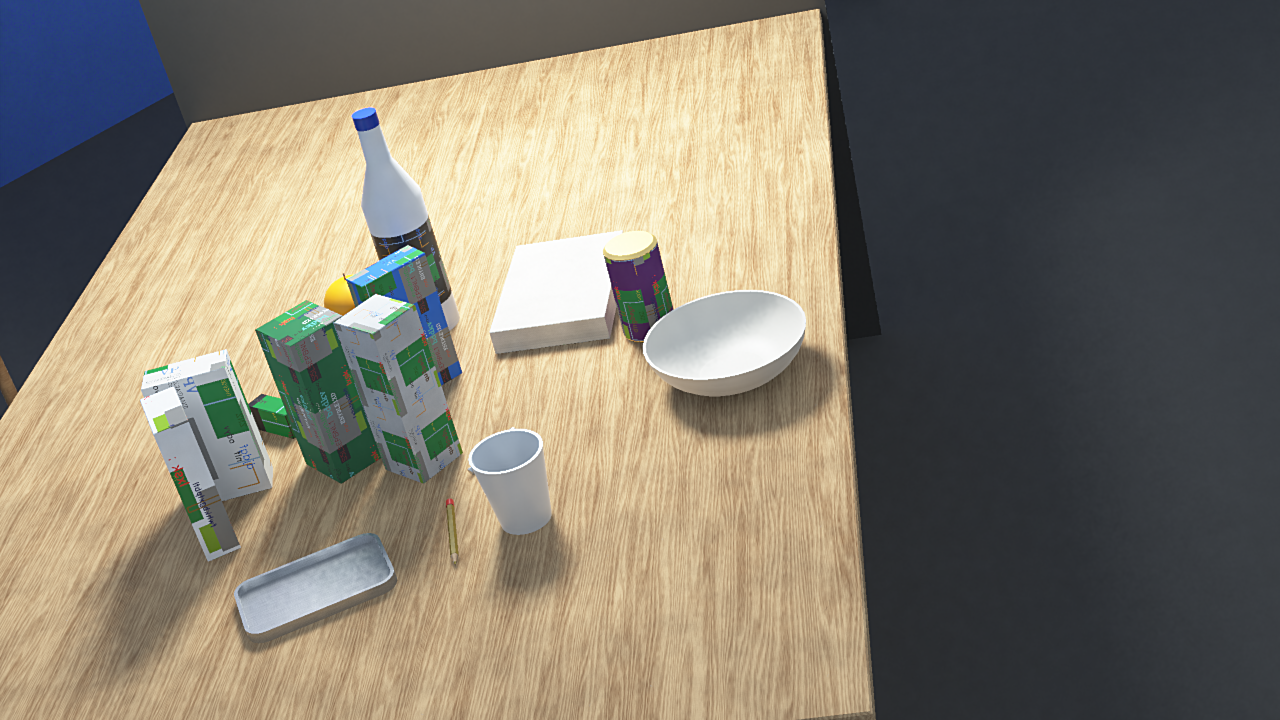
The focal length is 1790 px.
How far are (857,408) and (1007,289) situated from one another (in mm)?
435

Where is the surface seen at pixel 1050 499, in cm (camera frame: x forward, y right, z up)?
(275.9, 63.4, -21.6)

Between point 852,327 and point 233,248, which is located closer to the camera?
point 233,248

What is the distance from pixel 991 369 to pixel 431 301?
4.270ft

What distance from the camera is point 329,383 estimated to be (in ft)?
6.492

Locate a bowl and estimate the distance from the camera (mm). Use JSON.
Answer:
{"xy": [726, 342], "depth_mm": 2092}

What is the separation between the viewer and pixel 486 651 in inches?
67.65

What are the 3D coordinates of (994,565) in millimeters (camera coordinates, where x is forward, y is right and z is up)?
(2656, 527, -306)

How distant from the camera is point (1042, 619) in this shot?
2534 mm

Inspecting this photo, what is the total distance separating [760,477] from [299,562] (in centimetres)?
49.6

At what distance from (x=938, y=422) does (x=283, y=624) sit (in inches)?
58.25

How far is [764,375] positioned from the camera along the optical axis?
195.6 centimetres

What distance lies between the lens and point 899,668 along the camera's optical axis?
251.2cm

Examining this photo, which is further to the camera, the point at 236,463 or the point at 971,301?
the point at 971,301

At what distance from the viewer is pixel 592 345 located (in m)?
2.170

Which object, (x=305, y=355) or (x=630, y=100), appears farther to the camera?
(x=630, y=100)

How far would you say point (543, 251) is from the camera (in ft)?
7.674

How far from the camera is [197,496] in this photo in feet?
6.277
